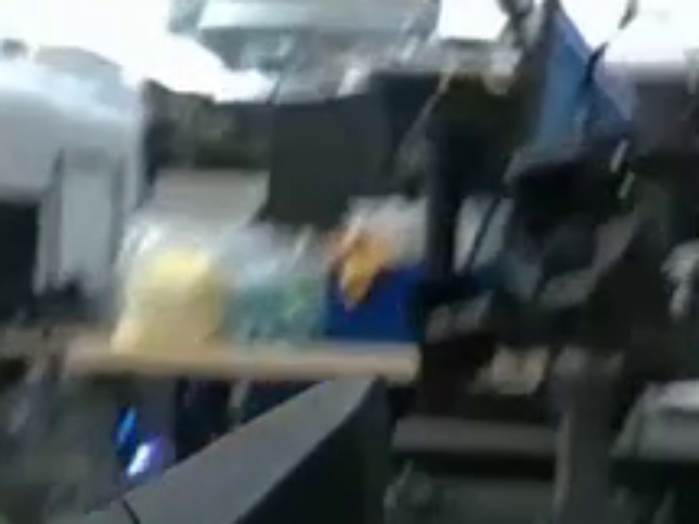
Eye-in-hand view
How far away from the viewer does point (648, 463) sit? 125.5 centimetres
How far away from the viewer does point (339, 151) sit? 299.6 centimetres
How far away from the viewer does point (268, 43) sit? 492.0 centimetres
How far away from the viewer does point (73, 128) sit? 481.6 centimetres
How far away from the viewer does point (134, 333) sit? 269.5 centimetres
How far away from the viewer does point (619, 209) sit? 59.0 centimetres
